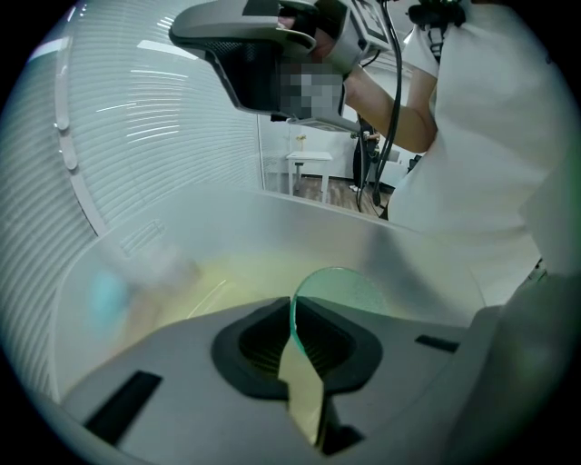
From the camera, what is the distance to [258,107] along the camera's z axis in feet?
0.37

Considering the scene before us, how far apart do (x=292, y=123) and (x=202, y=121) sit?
1.952ft

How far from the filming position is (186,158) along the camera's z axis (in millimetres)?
424

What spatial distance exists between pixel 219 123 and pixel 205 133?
0.12 m

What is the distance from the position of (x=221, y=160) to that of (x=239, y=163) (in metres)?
0.17

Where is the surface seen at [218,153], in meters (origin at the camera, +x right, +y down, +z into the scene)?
(-0.368, -0.393, 0.590)

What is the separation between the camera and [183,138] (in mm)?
381

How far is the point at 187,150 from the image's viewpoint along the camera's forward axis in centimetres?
41.7

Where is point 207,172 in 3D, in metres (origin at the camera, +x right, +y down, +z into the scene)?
(-0.391, -0.279, 0.553)

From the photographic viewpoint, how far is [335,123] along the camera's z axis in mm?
105

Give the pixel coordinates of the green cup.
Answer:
(343,290)

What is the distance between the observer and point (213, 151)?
21.87 inches

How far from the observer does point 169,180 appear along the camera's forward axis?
1.239 ft

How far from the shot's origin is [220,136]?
22.24 inches
